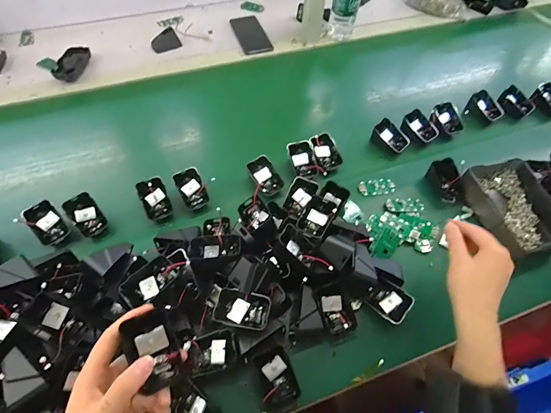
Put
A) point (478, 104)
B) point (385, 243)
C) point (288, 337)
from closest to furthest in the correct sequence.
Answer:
point (288, 337)
point (385, 243)
point (478, 104)

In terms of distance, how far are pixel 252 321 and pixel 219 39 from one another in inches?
28.26

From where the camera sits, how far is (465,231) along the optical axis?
41.9cm

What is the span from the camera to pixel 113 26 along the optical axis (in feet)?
2.819

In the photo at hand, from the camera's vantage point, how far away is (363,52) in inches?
33.17

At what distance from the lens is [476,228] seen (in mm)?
411

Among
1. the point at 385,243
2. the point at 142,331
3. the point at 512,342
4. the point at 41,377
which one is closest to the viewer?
the point at 142,331

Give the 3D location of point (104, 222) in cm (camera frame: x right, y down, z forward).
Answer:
(-27.6, 2.5, 52.5)

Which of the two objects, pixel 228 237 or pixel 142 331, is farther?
pixel 228 237

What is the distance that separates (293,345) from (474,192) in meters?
0.388

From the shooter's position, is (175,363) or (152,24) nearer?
(175,363)

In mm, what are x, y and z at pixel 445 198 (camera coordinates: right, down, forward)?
(298, -14, 574)

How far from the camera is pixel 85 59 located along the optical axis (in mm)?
743

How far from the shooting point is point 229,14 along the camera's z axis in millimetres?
903

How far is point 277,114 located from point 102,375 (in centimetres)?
58.9

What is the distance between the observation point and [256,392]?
41.7cm

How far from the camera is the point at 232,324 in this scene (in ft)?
1.367

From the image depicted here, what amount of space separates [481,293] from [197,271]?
34.7 centimetres

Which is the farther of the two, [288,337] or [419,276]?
[419,276]

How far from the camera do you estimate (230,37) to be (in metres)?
0.855

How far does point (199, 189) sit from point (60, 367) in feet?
1.005

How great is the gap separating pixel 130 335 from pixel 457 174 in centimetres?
54.4

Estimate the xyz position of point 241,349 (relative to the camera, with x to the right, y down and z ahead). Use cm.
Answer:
(-4.2, 17.9, 40.7)
